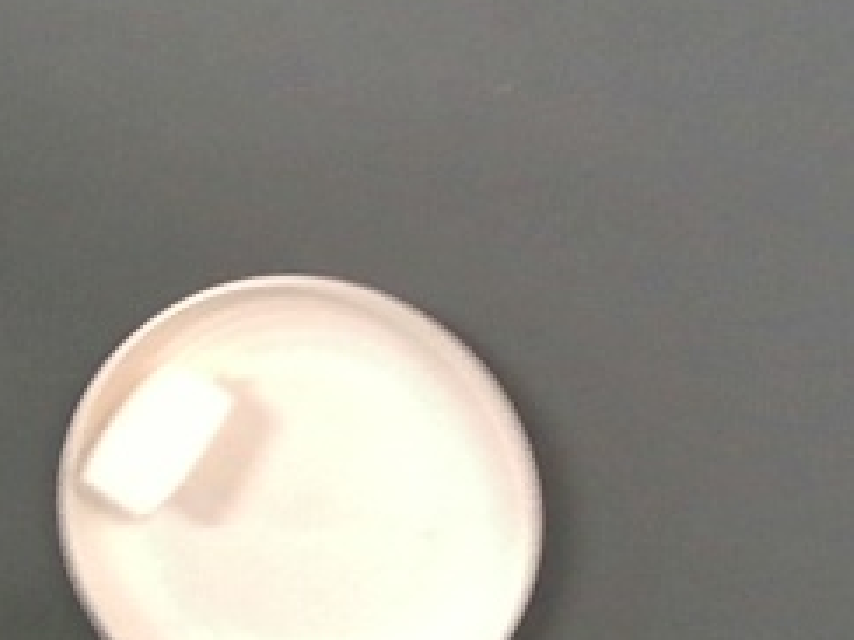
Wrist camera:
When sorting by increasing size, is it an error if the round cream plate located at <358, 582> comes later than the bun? no
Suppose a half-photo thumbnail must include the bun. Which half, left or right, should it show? left
